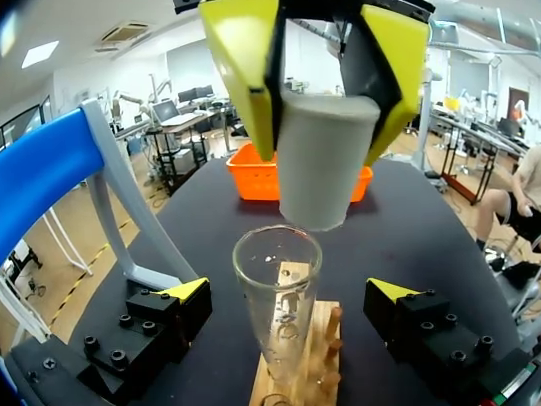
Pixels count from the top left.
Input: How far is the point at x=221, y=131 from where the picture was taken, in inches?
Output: 172.3 in.
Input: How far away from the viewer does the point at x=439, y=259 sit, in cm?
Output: 26.0 cm.
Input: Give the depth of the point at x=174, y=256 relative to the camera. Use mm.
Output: 225 mm.
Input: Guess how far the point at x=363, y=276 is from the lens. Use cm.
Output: 26.8 cm.
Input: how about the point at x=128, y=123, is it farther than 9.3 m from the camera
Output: No.
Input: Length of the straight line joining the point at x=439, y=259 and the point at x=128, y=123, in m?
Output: 5.656 m.
